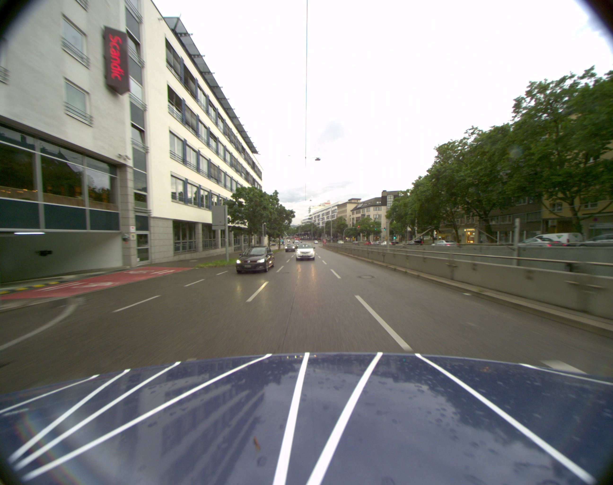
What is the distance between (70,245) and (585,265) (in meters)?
28.7

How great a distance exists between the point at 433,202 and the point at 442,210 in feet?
11.4

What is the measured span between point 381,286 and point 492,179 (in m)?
32.0

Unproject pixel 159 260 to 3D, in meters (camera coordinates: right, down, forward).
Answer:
(-10.96, 1.13, 15.86)

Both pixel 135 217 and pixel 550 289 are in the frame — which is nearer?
pixel 550 289

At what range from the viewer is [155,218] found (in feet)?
50.6

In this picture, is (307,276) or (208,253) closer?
(307,276)

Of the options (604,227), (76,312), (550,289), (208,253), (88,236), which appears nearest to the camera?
(550,289)

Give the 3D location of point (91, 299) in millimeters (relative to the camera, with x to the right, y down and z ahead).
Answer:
(-6872, 1736, 6841)

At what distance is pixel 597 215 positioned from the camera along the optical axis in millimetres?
25793

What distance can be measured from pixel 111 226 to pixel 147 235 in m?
2.23

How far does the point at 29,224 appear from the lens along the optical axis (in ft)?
29.1

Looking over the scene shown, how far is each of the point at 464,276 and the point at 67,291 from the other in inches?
551

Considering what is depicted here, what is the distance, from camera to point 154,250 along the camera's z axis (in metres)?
15.4

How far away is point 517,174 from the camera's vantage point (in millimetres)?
24431

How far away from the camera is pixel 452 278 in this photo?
735 cm

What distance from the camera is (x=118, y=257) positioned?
13.5 m

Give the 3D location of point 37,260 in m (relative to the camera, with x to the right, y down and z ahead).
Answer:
(-16.87, 0.94, 13.45)

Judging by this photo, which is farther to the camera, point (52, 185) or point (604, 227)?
point (604, 227)

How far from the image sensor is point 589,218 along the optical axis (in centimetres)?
2698

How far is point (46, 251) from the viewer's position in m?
13.4

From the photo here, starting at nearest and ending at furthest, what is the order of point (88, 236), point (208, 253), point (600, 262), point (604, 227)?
point (600, 262)
point (88, 236)
point (208, 253)
point (604, 227)

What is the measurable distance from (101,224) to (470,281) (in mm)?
17471
